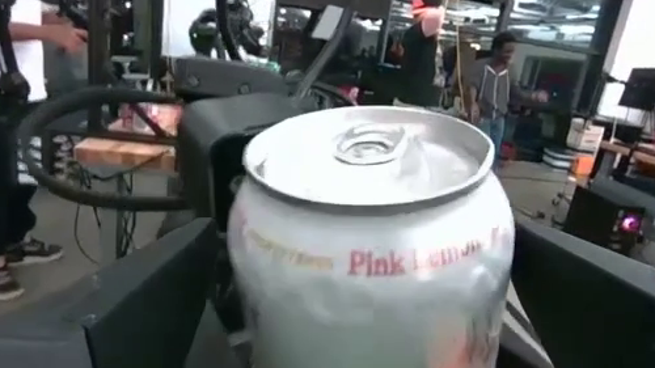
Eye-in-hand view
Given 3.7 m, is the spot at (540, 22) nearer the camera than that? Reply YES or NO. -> NO
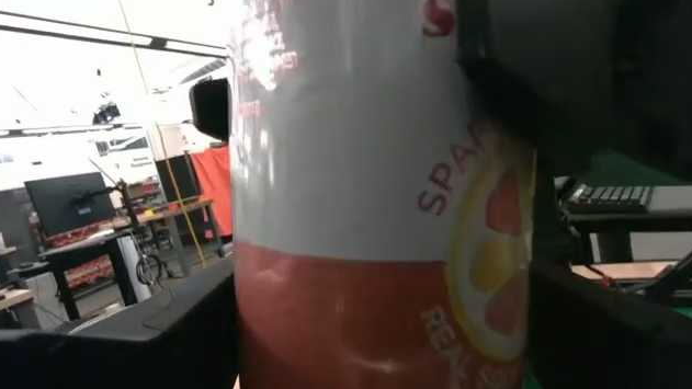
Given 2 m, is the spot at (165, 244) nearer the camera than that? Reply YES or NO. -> NO
